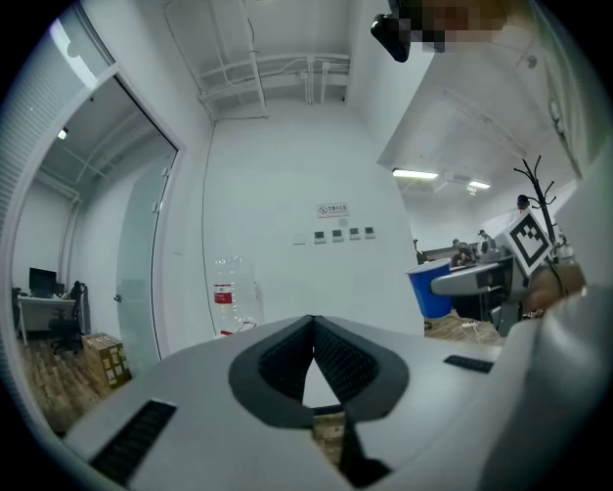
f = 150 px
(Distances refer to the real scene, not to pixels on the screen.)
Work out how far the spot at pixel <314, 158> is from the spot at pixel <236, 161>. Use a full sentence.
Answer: The distance separating the spot at pixel <314, 158> and the spot at pixel <236, 161> is roughly 76 centimetres.
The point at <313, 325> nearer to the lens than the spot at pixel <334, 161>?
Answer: Yes
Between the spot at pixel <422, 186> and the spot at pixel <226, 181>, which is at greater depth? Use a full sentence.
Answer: In this photo, of the spot at pixel <422, 186> and the spot at pixel <226, 181>, the more distant one is the spot at pixel <422, 186>.
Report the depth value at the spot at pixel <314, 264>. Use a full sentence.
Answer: The range from the camera to the spot at pixel <314, 264> is 106 centimetres.
